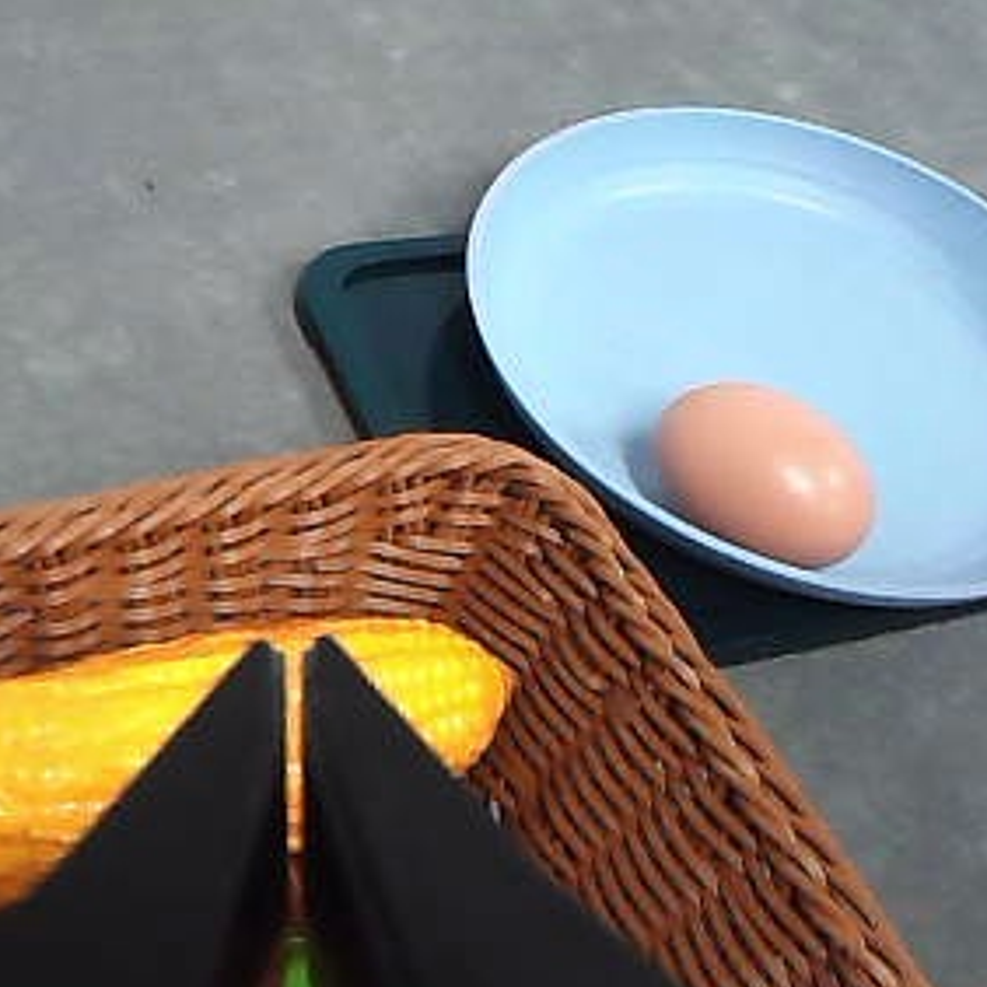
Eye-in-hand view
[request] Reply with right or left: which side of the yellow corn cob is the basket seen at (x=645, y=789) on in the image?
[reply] right
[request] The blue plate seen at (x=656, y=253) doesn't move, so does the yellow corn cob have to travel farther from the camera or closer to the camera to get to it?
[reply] farther
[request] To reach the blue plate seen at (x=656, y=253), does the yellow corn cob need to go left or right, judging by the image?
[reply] right
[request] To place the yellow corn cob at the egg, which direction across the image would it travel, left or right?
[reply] right
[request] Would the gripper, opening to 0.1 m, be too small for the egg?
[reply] No.
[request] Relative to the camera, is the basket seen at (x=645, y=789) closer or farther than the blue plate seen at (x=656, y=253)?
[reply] closer
